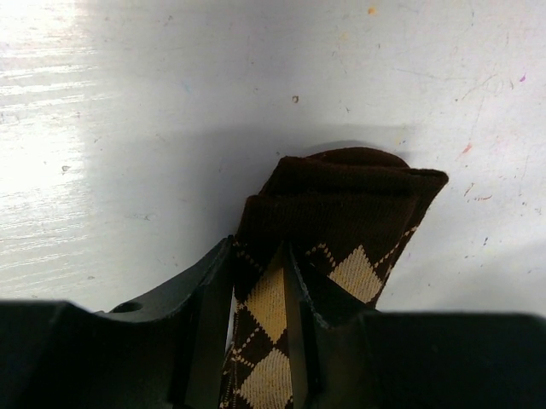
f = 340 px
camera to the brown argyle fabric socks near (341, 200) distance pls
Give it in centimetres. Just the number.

13.9

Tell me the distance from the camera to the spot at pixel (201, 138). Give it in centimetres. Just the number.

12.8

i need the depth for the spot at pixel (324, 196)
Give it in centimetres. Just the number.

13.7

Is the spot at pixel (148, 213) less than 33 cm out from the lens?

yes

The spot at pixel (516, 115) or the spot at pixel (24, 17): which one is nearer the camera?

spot at pixel (24, 17)

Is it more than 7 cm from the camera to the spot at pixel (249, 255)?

yes

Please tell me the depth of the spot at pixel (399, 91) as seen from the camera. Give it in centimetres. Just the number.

14.6

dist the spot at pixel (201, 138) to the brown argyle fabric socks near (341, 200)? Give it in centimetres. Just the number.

6.1

